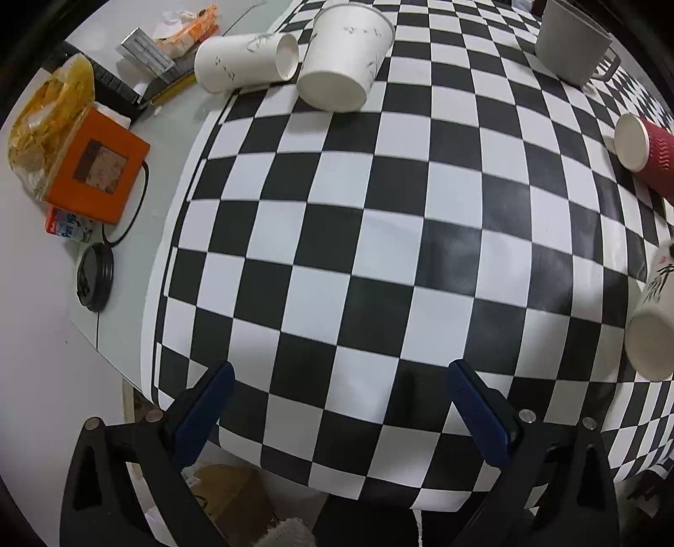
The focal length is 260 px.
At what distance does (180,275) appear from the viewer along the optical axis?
19.3cm

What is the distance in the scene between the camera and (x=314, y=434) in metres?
0.153

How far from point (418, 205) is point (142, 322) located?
0.267m

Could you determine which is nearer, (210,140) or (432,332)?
(432,332)

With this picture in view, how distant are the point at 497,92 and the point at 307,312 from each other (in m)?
0.251

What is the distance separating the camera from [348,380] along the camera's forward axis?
15.3 centimetres

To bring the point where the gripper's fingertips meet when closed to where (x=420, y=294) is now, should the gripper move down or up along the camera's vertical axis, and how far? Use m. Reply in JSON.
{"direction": "up", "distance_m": 0.029}

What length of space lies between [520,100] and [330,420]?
0.307 metres

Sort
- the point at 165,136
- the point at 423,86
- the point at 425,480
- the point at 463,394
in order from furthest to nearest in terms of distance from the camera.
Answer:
the point at 165,136, the point at 423,86, the point at 425,480, the point at 463,394

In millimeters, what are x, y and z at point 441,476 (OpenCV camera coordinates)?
(70, 130, 131)

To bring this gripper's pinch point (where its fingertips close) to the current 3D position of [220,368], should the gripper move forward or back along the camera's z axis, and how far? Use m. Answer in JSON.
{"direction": "back", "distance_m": 0.033}

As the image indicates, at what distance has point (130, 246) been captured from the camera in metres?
0.223

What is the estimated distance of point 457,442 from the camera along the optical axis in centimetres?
13.3

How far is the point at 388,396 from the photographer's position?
0.147 m

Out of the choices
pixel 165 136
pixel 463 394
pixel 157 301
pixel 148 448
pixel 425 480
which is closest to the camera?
pixel 148 448

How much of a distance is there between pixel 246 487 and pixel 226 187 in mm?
824

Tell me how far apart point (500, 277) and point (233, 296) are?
0.596ft

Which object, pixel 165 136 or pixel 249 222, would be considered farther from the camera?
pixel 165 136

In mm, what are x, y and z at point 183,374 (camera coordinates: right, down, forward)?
(-130, 75, 181)

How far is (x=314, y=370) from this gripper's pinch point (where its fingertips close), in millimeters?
37

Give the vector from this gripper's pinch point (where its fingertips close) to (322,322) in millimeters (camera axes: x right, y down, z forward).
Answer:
(-10, -11, 31)

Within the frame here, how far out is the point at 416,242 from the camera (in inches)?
6.07

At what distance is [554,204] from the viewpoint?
134mm

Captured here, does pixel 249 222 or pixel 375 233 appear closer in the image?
pixel 375 233

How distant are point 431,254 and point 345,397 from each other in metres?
0.104

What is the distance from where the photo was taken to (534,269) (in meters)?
0.135

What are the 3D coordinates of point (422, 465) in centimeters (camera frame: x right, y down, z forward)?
(5.6, 11.9, 13.5)
